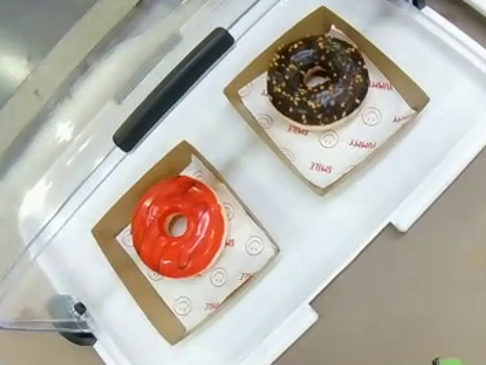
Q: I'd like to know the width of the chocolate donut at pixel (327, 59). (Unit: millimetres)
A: 91
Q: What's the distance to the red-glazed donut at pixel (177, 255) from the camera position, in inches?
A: 17.2
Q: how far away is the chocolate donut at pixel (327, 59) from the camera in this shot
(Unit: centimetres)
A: 42.5
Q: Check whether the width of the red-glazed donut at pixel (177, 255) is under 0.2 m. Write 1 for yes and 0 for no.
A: 1
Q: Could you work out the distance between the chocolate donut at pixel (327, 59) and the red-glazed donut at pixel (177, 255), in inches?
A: 8.7
